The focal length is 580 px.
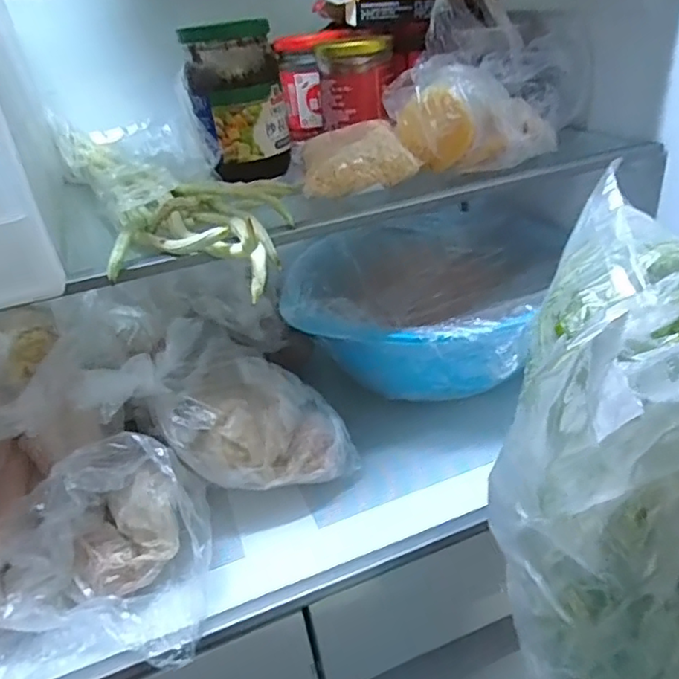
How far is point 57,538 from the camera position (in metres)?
0.390

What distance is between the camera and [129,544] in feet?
1.333

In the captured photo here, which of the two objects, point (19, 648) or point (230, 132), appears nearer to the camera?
point (19, 648)

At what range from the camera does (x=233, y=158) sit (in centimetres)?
47.1

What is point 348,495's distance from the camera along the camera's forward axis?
45.8 centimetres

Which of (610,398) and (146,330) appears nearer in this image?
(610,398)

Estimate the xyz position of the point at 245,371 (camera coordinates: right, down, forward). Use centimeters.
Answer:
(-7.3, 2.5, 45.5)

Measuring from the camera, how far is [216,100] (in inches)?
17.74

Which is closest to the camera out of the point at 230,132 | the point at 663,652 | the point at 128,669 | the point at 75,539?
the point at 663,652

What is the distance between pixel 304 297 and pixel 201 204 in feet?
0.421

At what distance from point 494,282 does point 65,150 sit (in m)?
0.427

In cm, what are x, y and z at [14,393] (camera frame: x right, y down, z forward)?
(-22.7, 3.8, 41.3)

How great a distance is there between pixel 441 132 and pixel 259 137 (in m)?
0.146

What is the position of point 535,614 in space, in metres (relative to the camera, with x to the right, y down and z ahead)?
(0.087, 0.122, 0.258)

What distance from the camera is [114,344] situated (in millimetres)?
459

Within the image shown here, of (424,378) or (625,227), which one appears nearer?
(625,227)

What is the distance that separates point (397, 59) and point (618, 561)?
52.9 cm

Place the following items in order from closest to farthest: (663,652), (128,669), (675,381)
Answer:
(675,381) < (663,652) < (128,669)

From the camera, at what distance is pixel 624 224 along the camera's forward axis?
261mm

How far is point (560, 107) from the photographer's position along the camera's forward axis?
508 millimetres

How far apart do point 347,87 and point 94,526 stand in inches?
15.88

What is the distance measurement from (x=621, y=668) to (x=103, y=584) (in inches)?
12.18

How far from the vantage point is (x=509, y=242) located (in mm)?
612
